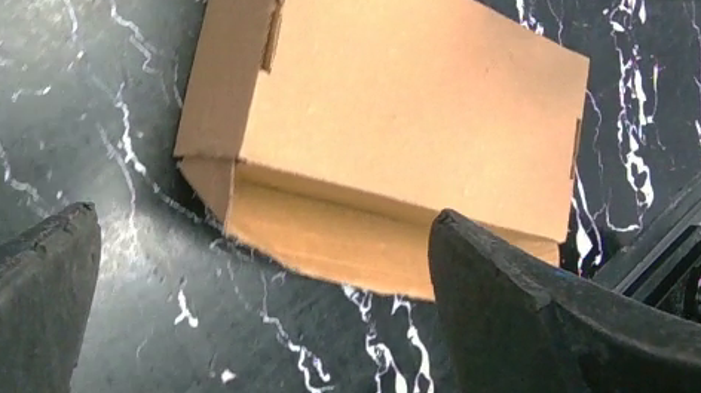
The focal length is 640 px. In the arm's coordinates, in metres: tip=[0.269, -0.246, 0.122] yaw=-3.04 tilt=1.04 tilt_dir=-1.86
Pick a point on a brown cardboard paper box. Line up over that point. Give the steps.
Brown cardboard paper box: pixel (382, 107)
Going straight down, the gripper lands at: (109, 202)
Offset right in the image ≈ 0.086 m
Offset up in the image ≈ 0.035 m
Image right, in the arm's axes = (cos(yaw), sin(yaw)) = (cos(-3.04), sin(-3.04)) = (-0.995, -0.101)
Image up, in the arm's axes = (-sin(yaw), cos(yaw)) = (0.101, -0.995)
Move = offset right × image right + offset up × image up = 0.086 × (-0.995, -0.101) + 0.035 × (0.101, -0.995) = (-0.082, -0.044) m
New position = tip + move = (0.269, -0.246) + (-0.082, -0.044) = (0.187, -0.290) m
Distance to move = √((-0.082)² + (-0.044)²) = 0.093 m
Already lined up (within 0.02 m)? 0.093 ≥ 0.02, so no
